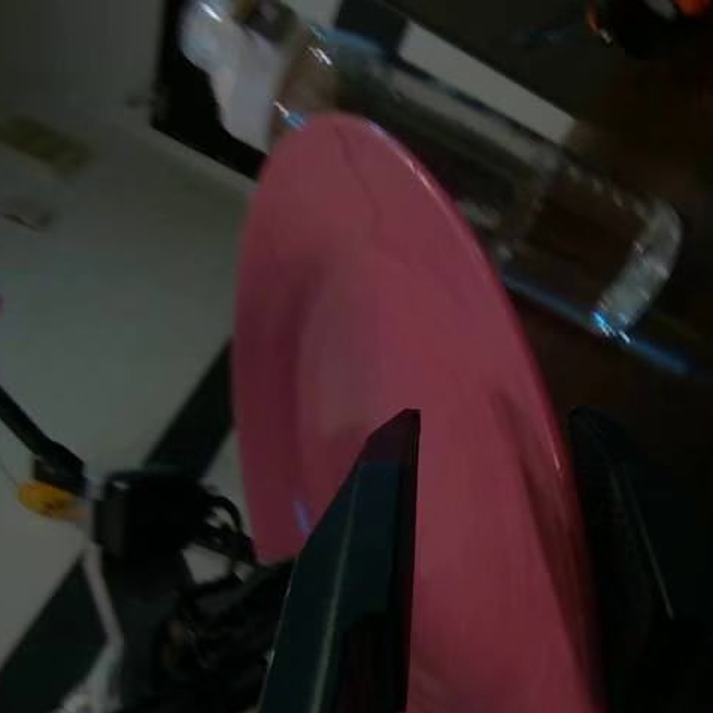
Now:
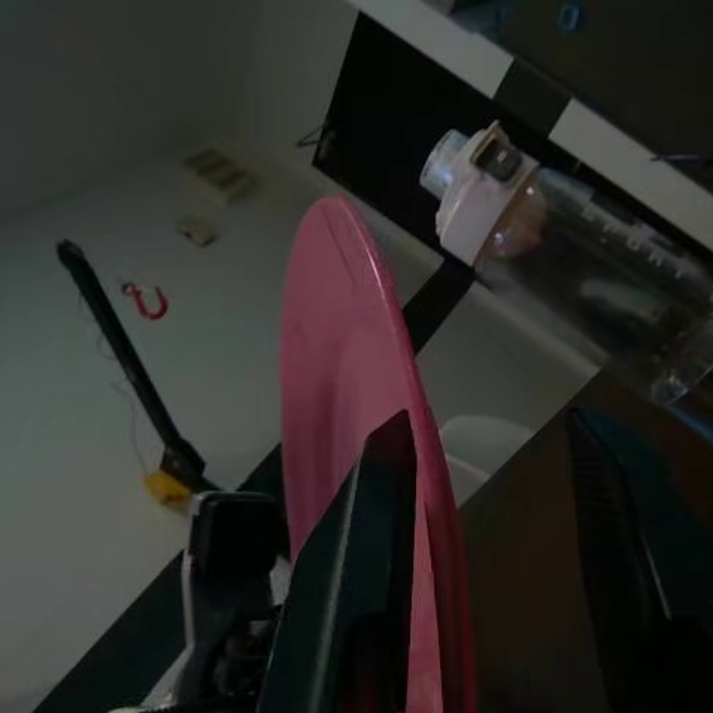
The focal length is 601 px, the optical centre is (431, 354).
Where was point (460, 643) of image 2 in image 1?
moved
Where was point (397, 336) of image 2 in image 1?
moved
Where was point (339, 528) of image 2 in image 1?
on the gripper
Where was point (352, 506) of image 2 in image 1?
on the gripper
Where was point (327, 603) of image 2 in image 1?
on the gripper
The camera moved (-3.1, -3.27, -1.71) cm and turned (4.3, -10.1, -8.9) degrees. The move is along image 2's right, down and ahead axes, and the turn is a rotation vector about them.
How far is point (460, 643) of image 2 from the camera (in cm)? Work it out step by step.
In image 1: it moved, so can't triangulate
Depth by eye ≈ 8.4 cm
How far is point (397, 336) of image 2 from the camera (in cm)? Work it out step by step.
In image 1: it moved, so can't triangulate
Depth by eye ≈ 11.6 cm
